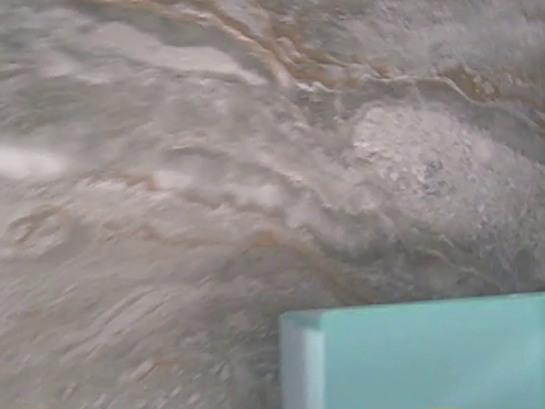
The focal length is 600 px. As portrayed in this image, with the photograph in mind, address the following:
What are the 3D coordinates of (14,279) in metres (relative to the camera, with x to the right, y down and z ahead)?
(-0.095, 0.028, 0.211)

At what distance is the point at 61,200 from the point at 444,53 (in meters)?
0.180

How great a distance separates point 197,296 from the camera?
0.761 feet

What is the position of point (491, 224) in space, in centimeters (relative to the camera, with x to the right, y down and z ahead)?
(9.9, 0.9, 27.7)

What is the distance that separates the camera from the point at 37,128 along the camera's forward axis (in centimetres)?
21.8

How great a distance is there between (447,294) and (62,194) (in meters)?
0.169

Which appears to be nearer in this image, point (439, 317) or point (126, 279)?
point (126, 279)

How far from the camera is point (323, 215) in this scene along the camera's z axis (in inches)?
9.91

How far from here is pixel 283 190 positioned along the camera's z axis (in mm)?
247

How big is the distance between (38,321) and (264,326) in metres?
0.087

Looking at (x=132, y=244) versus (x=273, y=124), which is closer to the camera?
(x=132, y=244)

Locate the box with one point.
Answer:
(467,402)

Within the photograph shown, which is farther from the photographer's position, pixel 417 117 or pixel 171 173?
pixel 417 117

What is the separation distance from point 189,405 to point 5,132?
12.5cm

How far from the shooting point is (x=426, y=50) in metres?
0.274

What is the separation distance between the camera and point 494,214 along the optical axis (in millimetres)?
278

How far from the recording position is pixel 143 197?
228 mm

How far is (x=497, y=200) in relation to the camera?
279mm
